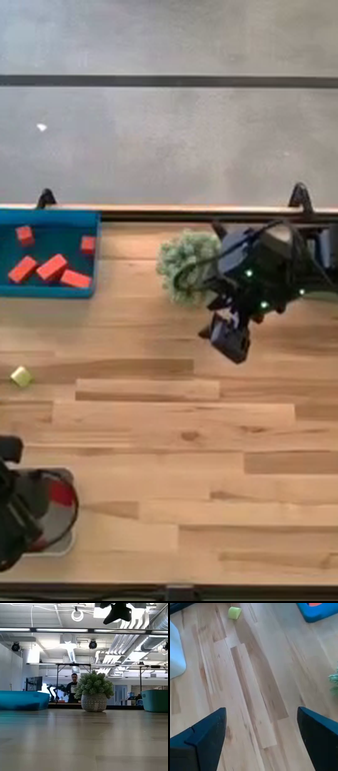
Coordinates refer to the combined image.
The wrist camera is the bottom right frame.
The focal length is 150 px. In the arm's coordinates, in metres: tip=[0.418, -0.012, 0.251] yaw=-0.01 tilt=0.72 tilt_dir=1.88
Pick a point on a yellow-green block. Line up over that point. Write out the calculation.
Yellow-green block: pixel (234, 613)
Going straight down, the gripper lands at: (283, 728)
Error right in the picture ≈ -0.118 m
Error up in the picture ≈ 0.330 m
Picture right, in the arm's axes = (cos(yaw), sin(yaw)) = (cos(-0.01), sin(-0.01)) = (1.000, -0.010)
Picture up, in the arm's axes = (-sin(yaw), cos(yaw)) = (0.010, 1.000)
Move = error right × picture right + error up × picture up = -0.118 × (1.000, -0.010) + 0.330 × (0.010, 1.000) = (-0.115, 0.331) m
Goal = tip + move = (0.418, -0.012) + (-0.115, 0.331) = (0.303, 0.319) m
Length of the move = √((-0.115)² + 0.331²) = 0.350 m
Already lined up (within 0.02 m)? 0.350 ≥ 0.02, so no
